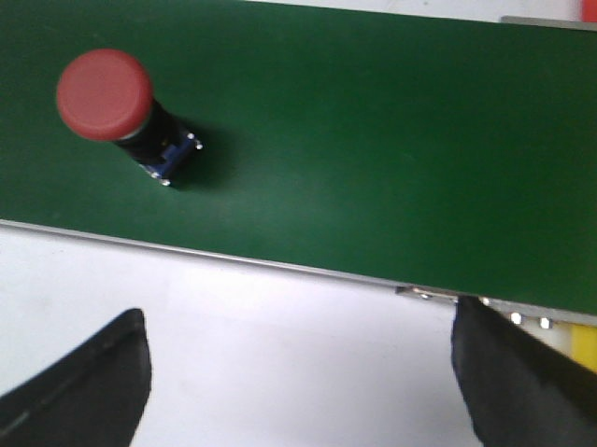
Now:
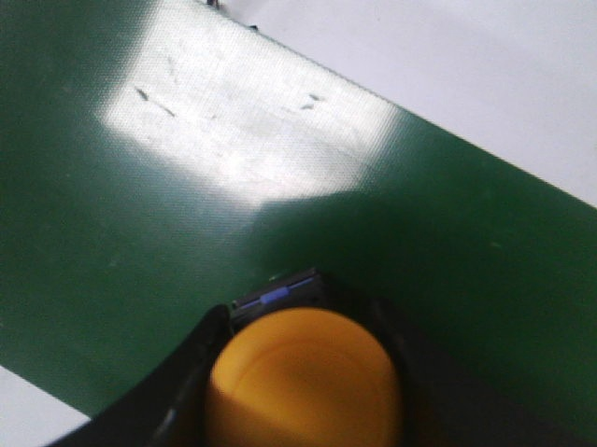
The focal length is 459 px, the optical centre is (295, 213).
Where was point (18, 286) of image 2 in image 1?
[33, 173]
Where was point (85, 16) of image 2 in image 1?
[35, 18]
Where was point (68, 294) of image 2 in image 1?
[65, 167]
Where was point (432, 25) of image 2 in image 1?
out of view
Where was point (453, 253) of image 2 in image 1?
[281, 64]
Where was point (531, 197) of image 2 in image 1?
[313, 20]
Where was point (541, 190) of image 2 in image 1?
[317, 14]
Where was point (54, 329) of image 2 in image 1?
[62, 190]
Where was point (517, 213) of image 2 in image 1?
[308, 31]
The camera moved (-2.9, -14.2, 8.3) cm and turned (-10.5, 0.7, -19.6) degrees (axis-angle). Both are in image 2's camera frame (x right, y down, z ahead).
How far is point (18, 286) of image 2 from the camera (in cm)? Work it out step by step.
Match in image 1: (33, 173)
Lens distortion: small
Corrected for the turn = (33, 173) rotated by (10.5, -0.7, 19.6) degrees = (57, -6)
Shift in y = -6 − 286 = -292 px
Pixels from centre = -6 − 213 = -219 px
Depth = (focal length × move down − pixels from centre × move ahead) ÷ shift = (459 × (-14.2) − (-219) × 8.3) ÷ (-292) = (-6517.8 − (-1817.7)) ÷ (-292) = -4700.1 ÷ (-292) = 16.1 cm
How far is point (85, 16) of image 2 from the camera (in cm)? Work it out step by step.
Match in image 1: (35, 18)
Lens distortion: small
Corrected for the turn = (35, 18) rotated by (10.5, -0.7, 19.6) degrees = (102, -183)
Shift in y = -183 − 16 = -199 px
Pixels from centre = -183 − 213 = -396 px
Depth = (focal length × move down − pixels from centre × move ahead) ÷ shift = (459 × (-14.2) − (-396) × 8.3) ÷ (-199) = (-6517.8 − (-3286.8)) ÷ (-199) = -3231 ÷ (-199) = 16.2 cm
